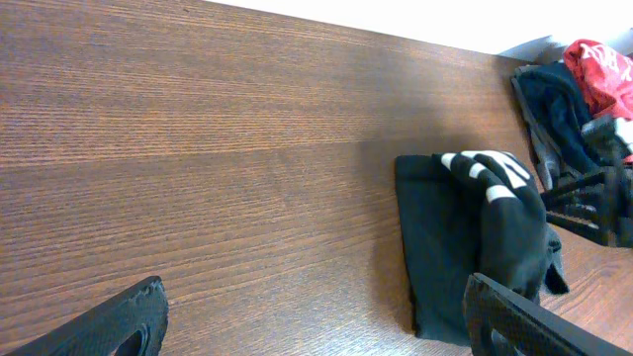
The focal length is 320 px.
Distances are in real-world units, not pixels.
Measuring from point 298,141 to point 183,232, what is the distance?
128 mm

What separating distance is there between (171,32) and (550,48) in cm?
68.4

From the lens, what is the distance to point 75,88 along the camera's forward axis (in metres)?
0.217

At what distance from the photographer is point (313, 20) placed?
358 millimetres

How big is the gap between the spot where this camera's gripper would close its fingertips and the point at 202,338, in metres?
0.154

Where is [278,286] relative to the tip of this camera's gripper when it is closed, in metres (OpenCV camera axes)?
(-0.029, 0.049, 0.151)

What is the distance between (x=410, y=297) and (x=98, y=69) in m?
0.323

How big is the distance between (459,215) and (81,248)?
1.132ft

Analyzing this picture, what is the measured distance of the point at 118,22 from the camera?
24.6 centimetres

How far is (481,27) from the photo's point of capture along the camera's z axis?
47.4 centimetres

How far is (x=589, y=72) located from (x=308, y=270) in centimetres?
55.5

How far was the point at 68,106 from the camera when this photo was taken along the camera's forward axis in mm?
212

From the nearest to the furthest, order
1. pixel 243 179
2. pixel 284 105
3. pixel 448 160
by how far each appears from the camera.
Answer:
pixel 243 179
pixel 284 105
pixel 448 160

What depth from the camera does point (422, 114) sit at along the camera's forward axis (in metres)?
0.410

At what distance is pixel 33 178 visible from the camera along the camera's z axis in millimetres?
191

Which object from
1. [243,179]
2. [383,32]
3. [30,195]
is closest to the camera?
[30,195]

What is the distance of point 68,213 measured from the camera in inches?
7.64

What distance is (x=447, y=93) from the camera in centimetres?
45.4

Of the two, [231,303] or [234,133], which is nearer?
[231,303]

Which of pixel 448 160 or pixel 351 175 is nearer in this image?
pixel 351 175

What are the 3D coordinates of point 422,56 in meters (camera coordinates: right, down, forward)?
(0.149, -0.172, 0.451)

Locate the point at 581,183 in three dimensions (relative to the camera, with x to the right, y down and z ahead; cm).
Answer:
(29.8, 0.5, 35.9)

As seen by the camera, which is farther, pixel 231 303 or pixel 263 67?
pixel 263 67

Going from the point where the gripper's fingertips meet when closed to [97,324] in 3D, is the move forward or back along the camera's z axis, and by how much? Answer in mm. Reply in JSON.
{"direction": "back", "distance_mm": 29}

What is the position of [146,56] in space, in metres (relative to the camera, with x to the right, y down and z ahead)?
(-0.133, -0.095, 0.249)

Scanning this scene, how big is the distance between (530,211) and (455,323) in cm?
12.4

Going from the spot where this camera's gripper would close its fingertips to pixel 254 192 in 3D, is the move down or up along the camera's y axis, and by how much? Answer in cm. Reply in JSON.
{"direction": "up", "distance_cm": 2.3}
